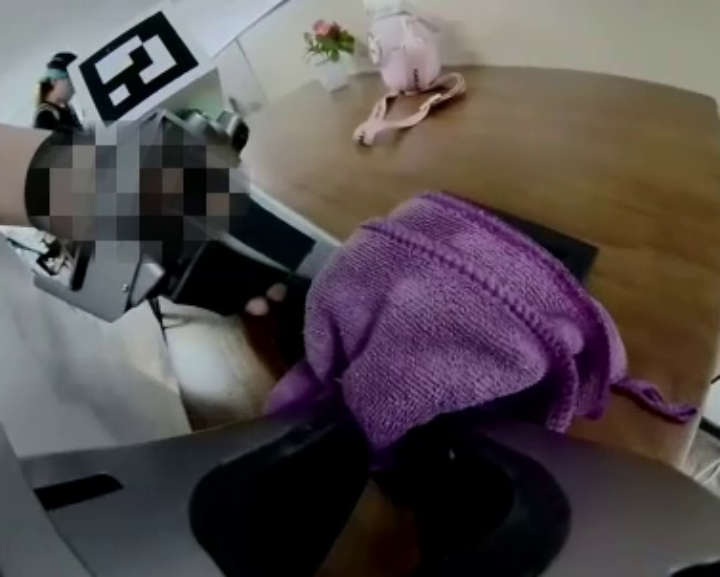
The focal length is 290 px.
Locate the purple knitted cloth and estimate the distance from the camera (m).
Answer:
(459,318), 0.084 m

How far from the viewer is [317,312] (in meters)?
0.11

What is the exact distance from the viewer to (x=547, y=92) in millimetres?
268

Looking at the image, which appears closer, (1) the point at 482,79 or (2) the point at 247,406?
(2) the point at 247,406

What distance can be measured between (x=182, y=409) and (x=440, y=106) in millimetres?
427

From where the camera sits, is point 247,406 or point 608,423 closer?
point 608,423

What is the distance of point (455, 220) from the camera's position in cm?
9.0

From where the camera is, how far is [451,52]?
417 mm

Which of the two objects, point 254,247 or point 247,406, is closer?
point 254,247

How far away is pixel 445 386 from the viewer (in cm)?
8.1

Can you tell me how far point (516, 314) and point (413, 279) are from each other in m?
0.03

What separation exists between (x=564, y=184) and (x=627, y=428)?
0.561ft

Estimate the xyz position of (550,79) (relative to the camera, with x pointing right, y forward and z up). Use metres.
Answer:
(0.264, 0.286, 0.290)

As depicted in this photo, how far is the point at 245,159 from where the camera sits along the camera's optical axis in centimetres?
46.4

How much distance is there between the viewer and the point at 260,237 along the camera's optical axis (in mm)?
134

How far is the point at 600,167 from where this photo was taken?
0.17 m

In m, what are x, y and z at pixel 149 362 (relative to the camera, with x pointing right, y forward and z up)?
(-0.174, 0.213, -0.064)

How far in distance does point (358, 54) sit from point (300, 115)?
25.5 centimetres
